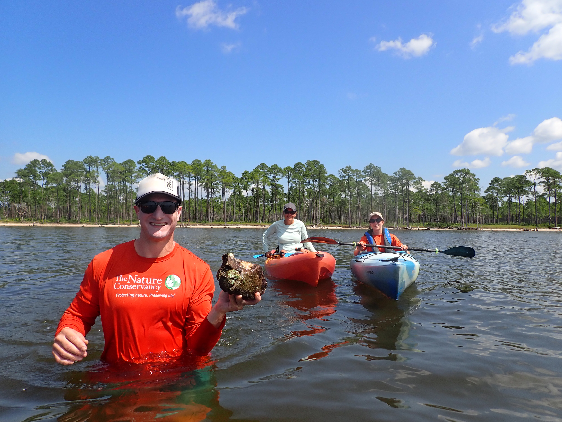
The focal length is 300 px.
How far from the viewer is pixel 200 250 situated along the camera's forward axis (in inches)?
772

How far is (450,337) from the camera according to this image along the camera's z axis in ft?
17.0

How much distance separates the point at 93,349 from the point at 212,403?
9.39 feet

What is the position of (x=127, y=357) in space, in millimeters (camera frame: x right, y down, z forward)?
(-1413, 1348, 2773)

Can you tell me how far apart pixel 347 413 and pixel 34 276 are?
1158 centimetres

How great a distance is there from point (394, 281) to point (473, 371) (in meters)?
3.76

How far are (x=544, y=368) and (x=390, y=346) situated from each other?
76.0 inches

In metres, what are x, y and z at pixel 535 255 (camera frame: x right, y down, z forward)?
(15.55, 2.73, 18.47)

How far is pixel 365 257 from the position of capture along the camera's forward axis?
29.7ft

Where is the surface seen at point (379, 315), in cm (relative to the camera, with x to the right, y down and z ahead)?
(213, 225, 654)

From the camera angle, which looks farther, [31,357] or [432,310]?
[432,310]

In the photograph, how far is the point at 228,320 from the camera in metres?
6.26

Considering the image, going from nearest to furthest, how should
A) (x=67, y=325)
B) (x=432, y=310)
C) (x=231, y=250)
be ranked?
(x=67, y=325)
(x=432, y=310)
(x=231, y=250)

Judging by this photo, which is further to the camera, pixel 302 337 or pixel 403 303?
pixel 403 303

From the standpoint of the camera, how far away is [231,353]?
4.47 metres

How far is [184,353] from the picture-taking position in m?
3.02

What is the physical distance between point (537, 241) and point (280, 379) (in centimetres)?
3878

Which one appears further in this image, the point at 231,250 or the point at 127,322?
the point at 231,250

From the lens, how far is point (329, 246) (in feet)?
80.1

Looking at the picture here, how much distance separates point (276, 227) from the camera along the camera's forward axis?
34.7ft

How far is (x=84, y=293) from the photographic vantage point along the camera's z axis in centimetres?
268

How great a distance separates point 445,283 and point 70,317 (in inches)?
415

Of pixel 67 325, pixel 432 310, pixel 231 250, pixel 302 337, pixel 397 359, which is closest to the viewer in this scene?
pixel 67 325
